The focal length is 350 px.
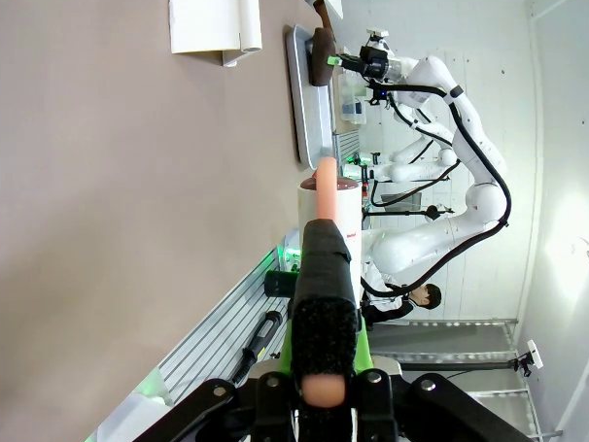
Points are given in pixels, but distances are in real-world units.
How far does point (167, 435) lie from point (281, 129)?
2.282ft

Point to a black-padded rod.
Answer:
(326,268)

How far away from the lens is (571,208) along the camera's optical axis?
2.43 metres

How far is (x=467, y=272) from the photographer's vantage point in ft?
12.58

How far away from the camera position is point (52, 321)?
22.9 cm

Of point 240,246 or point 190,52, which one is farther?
point 240,246

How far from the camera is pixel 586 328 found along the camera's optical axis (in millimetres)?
1950

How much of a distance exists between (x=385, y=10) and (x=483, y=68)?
124.3 cm

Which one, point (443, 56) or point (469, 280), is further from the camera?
point (469, 280)

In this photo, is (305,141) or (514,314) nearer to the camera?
(305,141)

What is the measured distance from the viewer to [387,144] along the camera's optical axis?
3.68 metres

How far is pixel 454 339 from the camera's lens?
12.555 feet

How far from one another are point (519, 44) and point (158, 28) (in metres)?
3.99

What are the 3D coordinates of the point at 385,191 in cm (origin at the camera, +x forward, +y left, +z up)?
(301.2, -79.4, 25.6)

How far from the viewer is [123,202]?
0.32 meters

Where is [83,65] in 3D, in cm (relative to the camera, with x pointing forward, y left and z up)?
(25.1, 18.6, 13.7)

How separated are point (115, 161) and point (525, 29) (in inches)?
164.37

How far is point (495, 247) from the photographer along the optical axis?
363.4 cm
